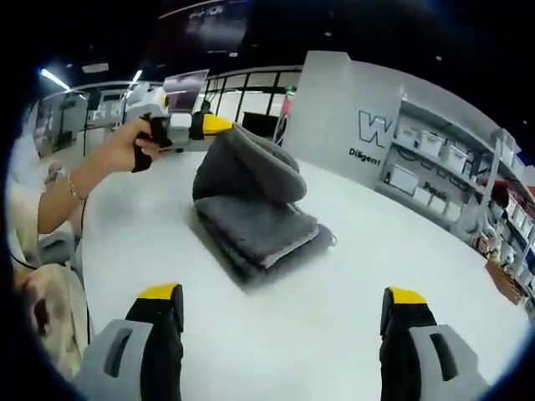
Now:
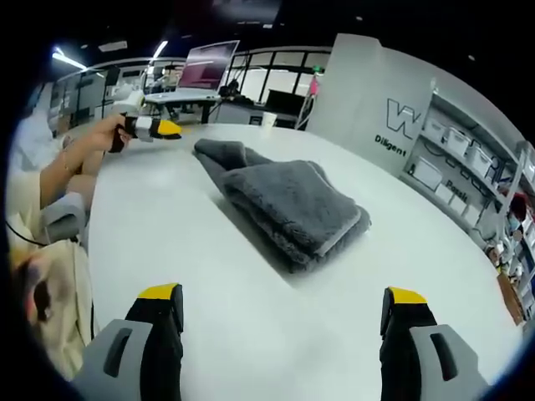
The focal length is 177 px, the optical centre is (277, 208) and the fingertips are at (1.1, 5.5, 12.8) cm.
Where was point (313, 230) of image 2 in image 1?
[262, 246]
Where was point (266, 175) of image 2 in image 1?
[226, 201]
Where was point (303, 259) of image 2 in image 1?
[250, 271]
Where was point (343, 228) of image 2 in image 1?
[294, 244]
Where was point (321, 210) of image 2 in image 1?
[272, 229]
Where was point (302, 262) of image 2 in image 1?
[249, 274]
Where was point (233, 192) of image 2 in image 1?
[203, 217]
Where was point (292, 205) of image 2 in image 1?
[246, 225]
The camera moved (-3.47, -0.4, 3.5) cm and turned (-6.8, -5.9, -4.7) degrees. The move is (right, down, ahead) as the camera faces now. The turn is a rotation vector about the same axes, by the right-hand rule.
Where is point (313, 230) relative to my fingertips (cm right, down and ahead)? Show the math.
Match in image 1: (262, 246)
Lens distortion: small
Corrected for the turn = (262, 246) rotated by (6.8, 5.9, 4.7) degrees = (278, 224)
Disparity in x = 278 - 313 = -35 px
Pixels from centre = 278 - 277 = 1 px
Depth = (focal length * move right - pixels from centre * move ahead) / disparity = (177 * (-3.47) - 1 * 3.5) / (-35) = (-614.19 - 3.5) / (-35) = -617.69 / (-35) = 17.6 cm
Right of the camera = (x - centre x) * depth / focal length = (313 - 277) * 17.6 / 177 = 3.6 cm
Down from the camera = (y - centre y) * depth / focal length = (230 - 208) * 17.6 / 177 = 2.2 cm
From the fingertips = (right, down, depth) - fingertips = (3.6, 2.2, 17.6) - (1.1, 5.5, 12.8) = (2.5, -3.3, 4.8) cm
Between the fingers? no
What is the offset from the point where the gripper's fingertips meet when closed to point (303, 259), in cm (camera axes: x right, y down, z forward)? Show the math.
Match in image 1: (250, 271)
Lens distortion: too large to triangulate
Estimated depth ~ 15.7 cm
Right of the camera ~ 2.4 cm
Down from the camera ~ 4.7 cm
From the fingertips = (right, down, depth) - fingertips = (2.4, 4.7, 15.7) - (1.1, 5.5, 12.8) = (1.3, -0.8, 2.9) cm
Between the fingers? no
